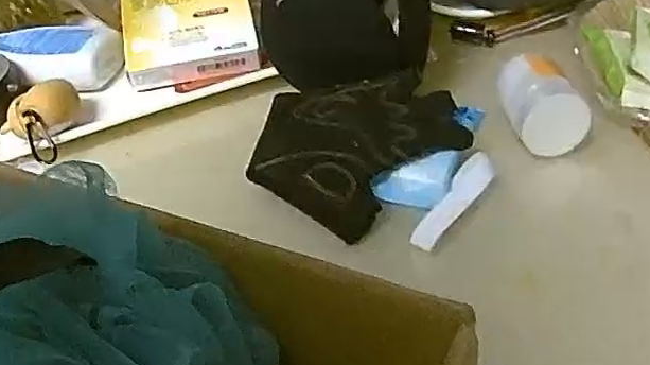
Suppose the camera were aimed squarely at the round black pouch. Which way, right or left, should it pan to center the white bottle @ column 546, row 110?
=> right
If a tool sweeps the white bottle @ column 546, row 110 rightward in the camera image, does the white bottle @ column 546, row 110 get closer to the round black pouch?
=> no
